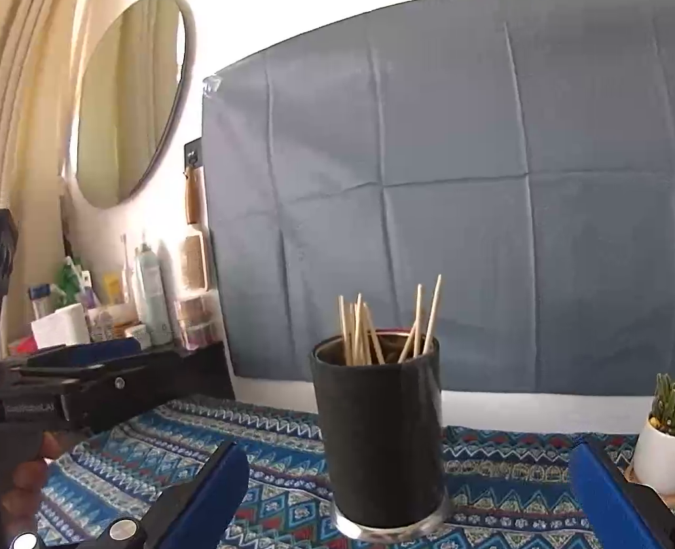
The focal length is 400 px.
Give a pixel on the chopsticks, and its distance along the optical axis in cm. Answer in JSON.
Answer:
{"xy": [373, 335], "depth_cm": 36.6}

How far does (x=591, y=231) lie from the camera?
0.44 m

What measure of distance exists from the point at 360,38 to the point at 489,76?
0.21m

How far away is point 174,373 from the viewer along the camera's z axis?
2.277 ft

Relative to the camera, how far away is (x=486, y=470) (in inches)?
14.30

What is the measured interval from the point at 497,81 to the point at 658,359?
435 millimetres

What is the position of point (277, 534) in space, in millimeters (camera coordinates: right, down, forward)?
(-64, 231, 311)

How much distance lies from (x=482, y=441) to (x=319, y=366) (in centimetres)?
24.9

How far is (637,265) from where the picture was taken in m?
0.41

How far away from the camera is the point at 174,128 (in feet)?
2.62

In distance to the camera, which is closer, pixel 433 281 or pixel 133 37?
pixel 433 281

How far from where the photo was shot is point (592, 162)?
42.6 centimetres

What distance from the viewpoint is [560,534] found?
9.61 inches

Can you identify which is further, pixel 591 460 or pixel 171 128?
pixel 171 128

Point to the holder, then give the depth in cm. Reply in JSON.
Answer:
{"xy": [383, 432], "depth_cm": 28.1}

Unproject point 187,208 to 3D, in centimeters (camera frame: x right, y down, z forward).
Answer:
(-30.4, -13.9, 77.2)

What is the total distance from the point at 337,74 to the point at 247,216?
0.29m

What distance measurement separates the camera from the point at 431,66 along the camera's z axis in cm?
51.6

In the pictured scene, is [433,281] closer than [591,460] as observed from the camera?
No
